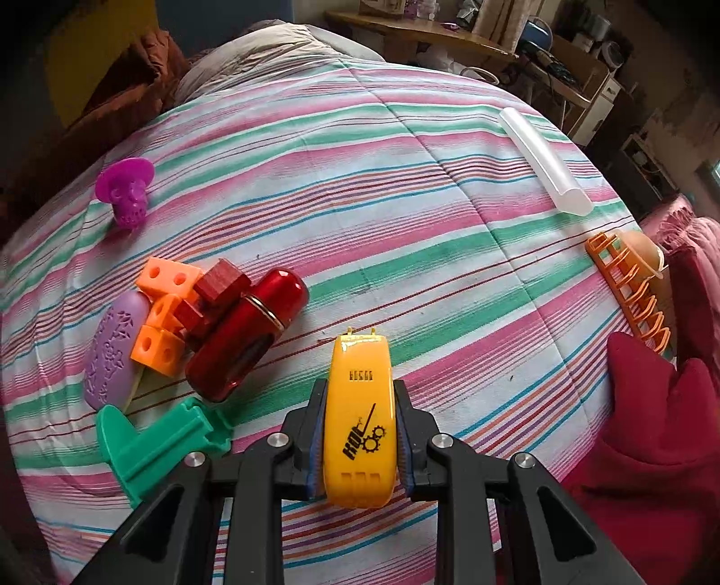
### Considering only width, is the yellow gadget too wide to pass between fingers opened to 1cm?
Yes.

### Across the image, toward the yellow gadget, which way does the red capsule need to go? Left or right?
right

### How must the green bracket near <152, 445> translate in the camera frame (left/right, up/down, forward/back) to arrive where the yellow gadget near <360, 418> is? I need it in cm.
right by 9.1, up by 2.1 and forward by 0.6

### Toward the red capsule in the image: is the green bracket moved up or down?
up

